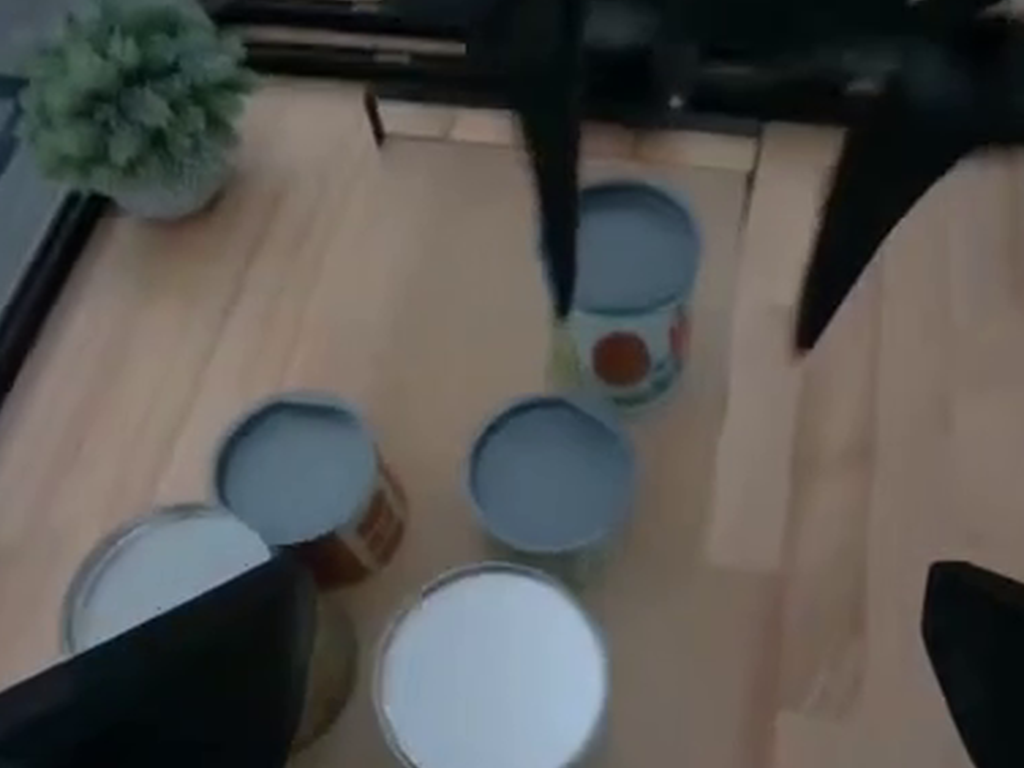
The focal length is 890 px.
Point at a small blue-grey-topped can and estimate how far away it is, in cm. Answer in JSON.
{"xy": [548, 456], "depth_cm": 33.4}
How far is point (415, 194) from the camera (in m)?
0.462
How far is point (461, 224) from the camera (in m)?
0.451
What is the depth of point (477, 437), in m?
0.330
